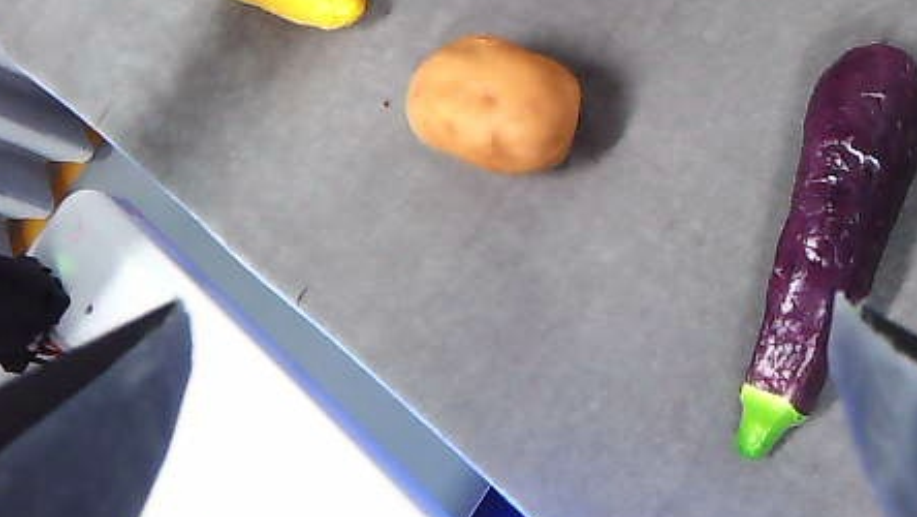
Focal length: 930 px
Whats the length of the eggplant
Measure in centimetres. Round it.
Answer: approx. 15 cm
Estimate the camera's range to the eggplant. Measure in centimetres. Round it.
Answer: approx. 35 cm
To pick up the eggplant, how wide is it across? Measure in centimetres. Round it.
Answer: approx. 4 cm
